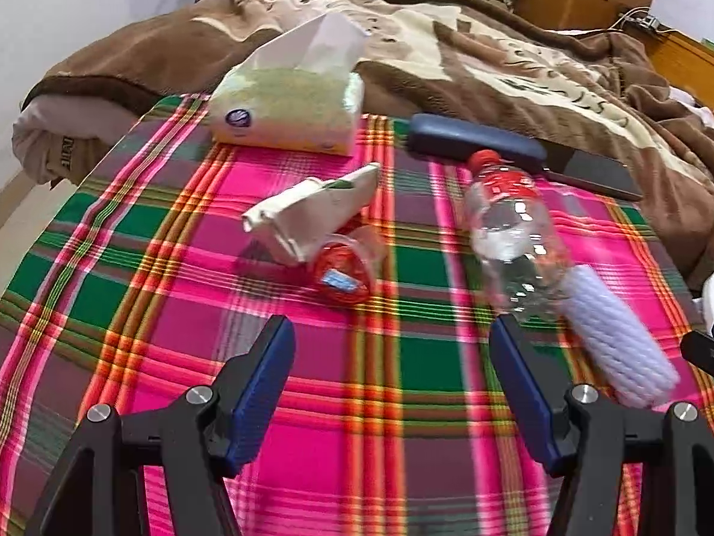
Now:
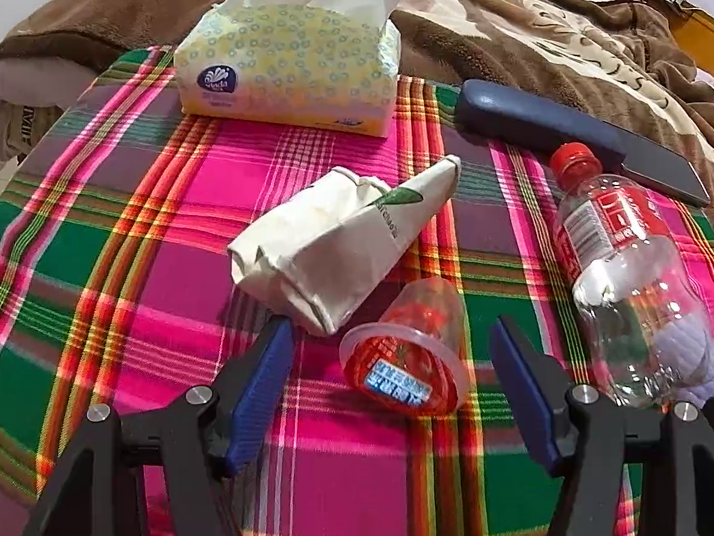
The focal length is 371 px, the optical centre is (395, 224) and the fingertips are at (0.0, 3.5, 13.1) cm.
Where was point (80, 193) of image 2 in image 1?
[145, 188]
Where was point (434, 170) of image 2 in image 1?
[364, 169]
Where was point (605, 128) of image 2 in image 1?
[532, 142]
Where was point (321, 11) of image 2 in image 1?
[305, 72]
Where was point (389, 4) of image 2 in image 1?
[350, 66]
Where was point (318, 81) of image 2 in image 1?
[304, 118]
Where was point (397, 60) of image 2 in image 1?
[358, 103]
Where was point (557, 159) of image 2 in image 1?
[470, 162]
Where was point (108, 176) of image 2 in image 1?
[164, 178]
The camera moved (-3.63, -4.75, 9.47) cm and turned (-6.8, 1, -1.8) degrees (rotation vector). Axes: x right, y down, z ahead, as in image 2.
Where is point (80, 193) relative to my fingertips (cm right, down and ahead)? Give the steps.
Match in image 1: (145, 188)
Lens distortion: large, but it has little effect on this depth
Without the rotation = (145, 188) rotated by (6.8, -1, 1.8) degrees = (132, 134)
Disparity in y = 134 − 193 = -59 px
Pixels from centre = 134 − 224 = -90 px
Depth = (focal length × move down − pixels from centre × move ahead) / disparity = (371 × (-4.75) − (-90) × 9.47) / (-59) = (-1762.25 − (-852.3)) / (-59) = -909.95 / (-59) = 15.4 cm
Right of the camera ≈ -17.9 cm
Down from the camera ≈ -1.8 cm
Offset = (right, down, depth) − fingertips = (-17.9, -1.8, 15.4) − (0.0, 3.5, 13.1) = (-17.9, -5.3, 2.3) cm
If I closed now, would that point be between the fingertips? no
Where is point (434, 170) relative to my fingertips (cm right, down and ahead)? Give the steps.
Match in image 1: (364, 169)
Lens distortion: small
Without the rotation = (364, 169) rotated by (6.8, -1, 1.8) degrees = (359, 122)
Disparity in x = 359 − 434 = -75 px
Pixels from centre = 359 − 395 = -36 px
Depth = (focal length × move right − pixels from centre × move ahead) / disparity = (371 × (-3.63) − (-36) × 9.47) / (-75) = (-1346.73 − (-340.92)) / (-75) = -1005.81 / (-75) = 13.4 cm
Right of the camera = (x − centre x) × depth / focal length = (434 − 395) × 13.4 / 371 = 1.4 cm
Down from the camera = (y − centre y) × depth / focal length = (170 − 224) × 13.4 / 371 = -2.0 cm
Offset = (right, down, depth) − fingertips = (1.4, -2.0, 13.4) − (0.0, 3.5, 13.1) = (1.4, -5.5, 0.3) cm
If I closed now, would that point be between the fingertips? no
